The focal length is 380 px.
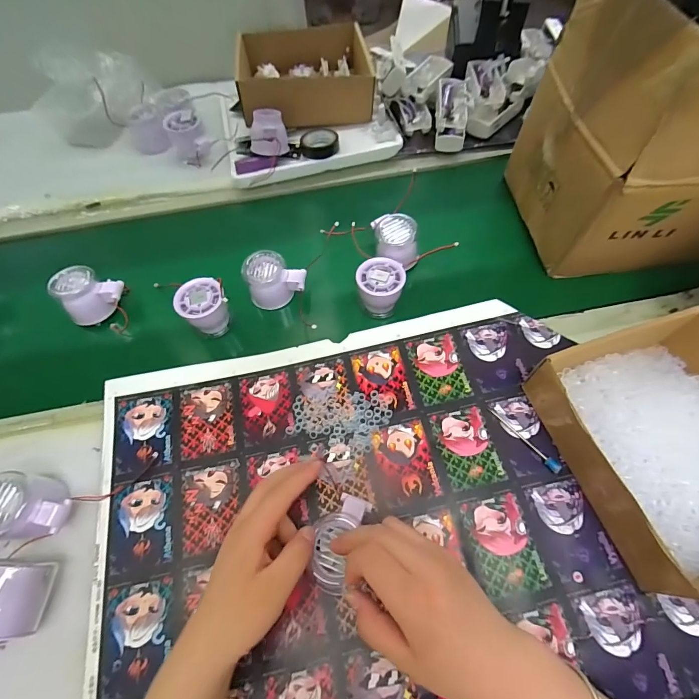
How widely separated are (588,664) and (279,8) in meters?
1.036

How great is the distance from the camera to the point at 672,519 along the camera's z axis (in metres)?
0.311

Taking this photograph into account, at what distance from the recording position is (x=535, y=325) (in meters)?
0.448

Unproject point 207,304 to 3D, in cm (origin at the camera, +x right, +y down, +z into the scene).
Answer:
(-16.9, -5.4, 45.1)

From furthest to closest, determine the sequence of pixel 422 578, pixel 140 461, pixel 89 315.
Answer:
1. pixel 89 315
2. pixel 140 461
3. pixel 422 578

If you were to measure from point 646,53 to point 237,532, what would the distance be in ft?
1.740

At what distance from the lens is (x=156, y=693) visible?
0.826 ft

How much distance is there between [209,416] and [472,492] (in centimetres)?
28.8

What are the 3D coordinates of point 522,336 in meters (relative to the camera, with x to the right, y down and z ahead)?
(0.203, -0.015, 0.445)

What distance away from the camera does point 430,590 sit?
0.239 m

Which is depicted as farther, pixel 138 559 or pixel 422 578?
pixel 138 559

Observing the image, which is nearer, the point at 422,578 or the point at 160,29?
the point at 422,578

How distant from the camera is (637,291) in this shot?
499 mm

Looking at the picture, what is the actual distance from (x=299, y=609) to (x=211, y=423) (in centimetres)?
20.2

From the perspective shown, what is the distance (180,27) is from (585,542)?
1.087 meters

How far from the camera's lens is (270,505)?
30.3 centimetres

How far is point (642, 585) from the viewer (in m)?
0.328

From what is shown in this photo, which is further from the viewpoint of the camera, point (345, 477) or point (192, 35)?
point (192, 35)

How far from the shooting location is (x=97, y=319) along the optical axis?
493mm

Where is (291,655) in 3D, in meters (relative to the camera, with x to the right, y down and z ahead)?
(-0.049, 0.259, 0.321)

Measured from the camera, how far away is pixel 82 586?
34.9 centimetres

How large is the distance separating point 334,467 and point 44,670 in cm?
29.7

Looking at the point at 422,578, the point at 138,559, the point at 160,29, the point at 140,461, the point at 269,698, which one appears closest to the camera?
the point at 422,578
